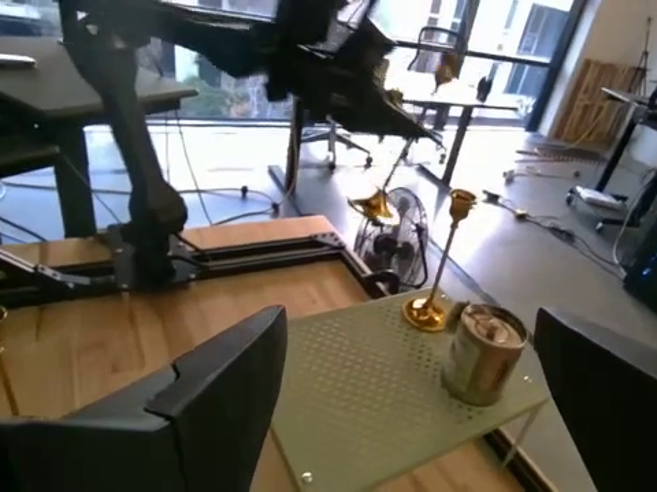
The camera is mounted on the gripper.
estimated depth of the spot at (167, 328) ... 74.4 cm
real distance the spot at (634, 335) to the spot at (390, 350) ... 237.3 cm
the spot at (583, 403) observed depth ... 8.1 cm
